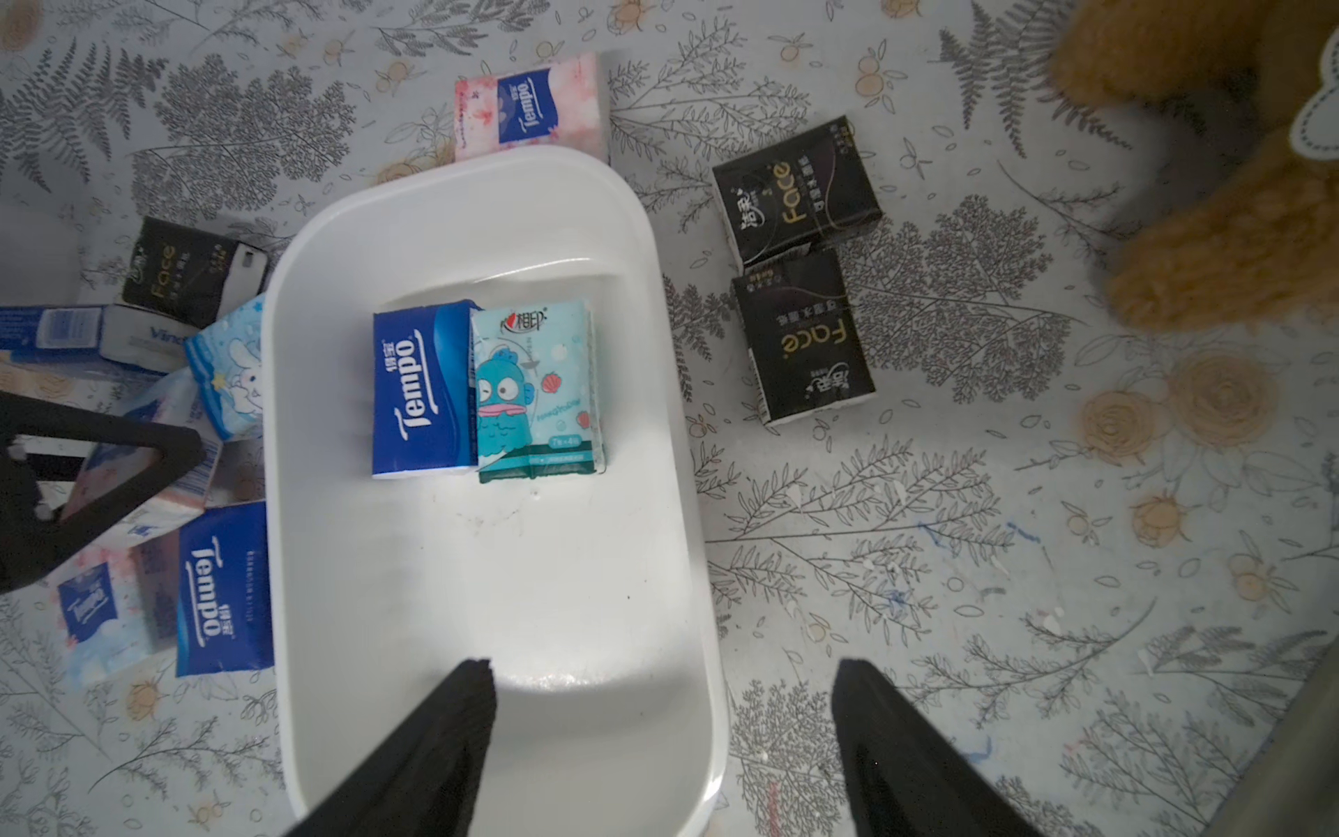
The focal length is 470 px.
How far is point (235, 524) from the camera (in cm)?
22.4
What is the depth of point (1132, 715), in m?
0.188
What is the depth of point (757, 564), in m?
0.215
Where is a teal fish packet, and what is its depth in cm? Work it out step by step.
Pixel: (537, 411)
Opposite edges: (476, 396), (595, 386)
Size in pixels = sqrt((595 - 476)^2 + (396 - 386)^2) = 119 px
Physical size ≈ 5.2 cm
Distance = focal length * physical size / size in pixels = 470 * 5.2 / 119 = 20.5 cm
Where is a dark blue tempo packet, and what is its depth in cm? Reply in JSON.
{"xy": [225, 640], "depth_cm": 21.6}
